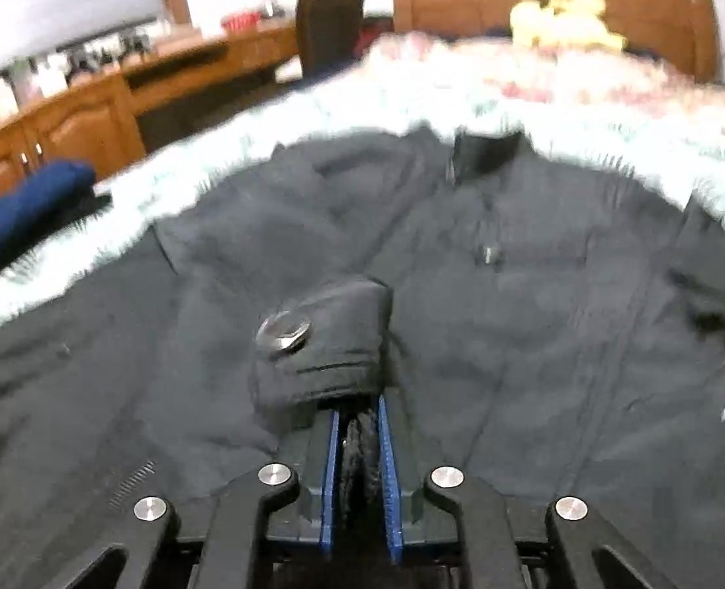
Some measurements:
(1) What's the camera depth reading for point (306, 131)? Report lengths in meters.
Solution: 0.655m.
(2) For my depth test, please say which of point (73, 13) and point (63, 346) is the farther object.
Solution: Point (73, 13).
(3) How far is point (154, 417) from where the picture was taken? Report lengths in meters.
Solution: 0.193m.
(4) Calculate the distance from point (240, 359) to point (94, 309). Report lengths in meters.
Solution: 0.168m.
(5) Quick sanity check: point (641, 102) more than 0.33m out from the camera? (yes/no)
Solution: Yes.
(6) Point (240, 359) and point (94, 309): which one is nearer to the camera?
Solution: Point (240, 359).
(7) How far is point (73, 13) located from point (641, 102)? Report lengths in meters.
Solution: 2.050m.
